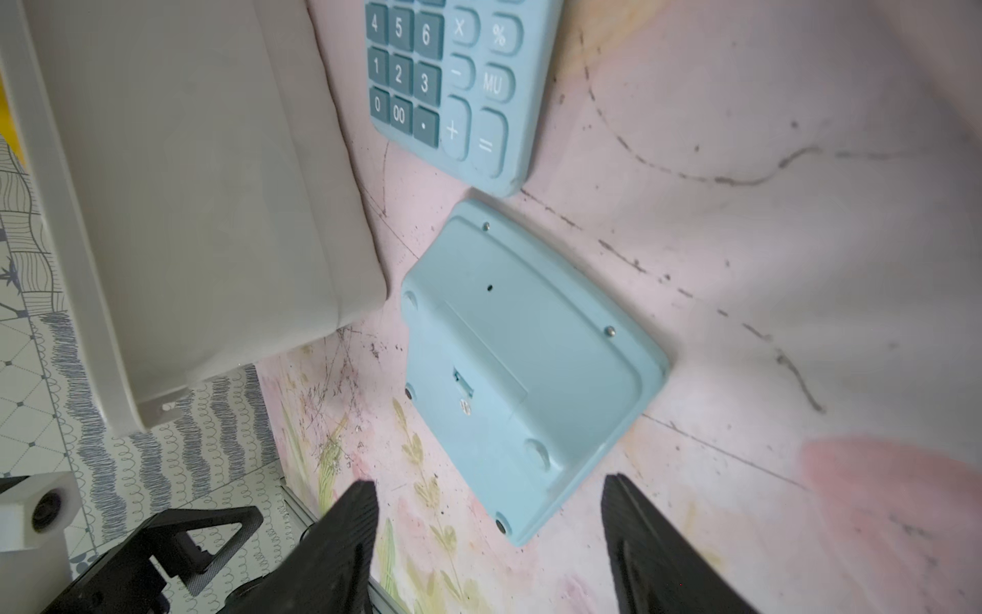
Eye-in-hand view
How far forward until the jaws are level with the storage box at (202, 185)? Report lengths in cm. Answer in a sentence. Along the tool axis, the storage box at (202, 185) sits beyond the tool tip by 10.9 centimeters.
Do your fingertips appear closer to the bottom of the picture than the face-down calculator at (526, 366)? Yes.
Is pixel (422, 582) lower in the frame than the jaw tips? Yes.
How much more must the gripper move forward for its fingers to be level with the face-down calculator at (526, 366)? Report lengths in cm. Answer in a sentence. The forward offset of the face-down calculator at (526, 366) from the gripper's fingertips along the approach axis is 5.2 centimeters.
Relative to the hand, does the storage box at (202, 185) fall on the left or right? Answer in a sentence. Relative to the gripper, the storage box at (202, 185) is on the left.
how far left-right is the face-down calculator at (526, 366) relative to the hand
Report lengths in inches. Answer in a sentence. The lateral offset of the face-down calculator at (526, 366) from the gripper fingertips is 0.6 inches to the right.
